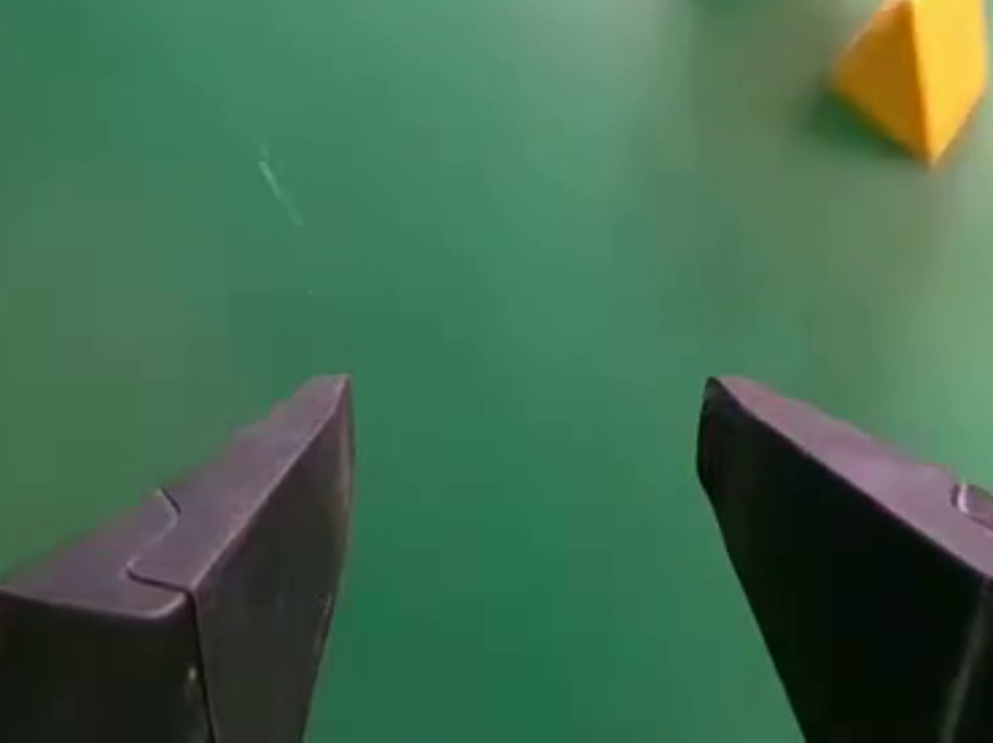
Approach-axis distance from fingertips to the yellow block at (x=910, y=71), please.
About 3.4 in
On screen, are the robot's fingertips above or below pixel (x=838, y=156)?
Below
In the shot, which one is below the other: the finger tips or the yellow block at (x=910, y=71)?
The finger tips
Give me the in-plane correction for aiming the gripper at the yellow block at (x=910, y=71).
Right: 3.2 in, up: 1.2 in
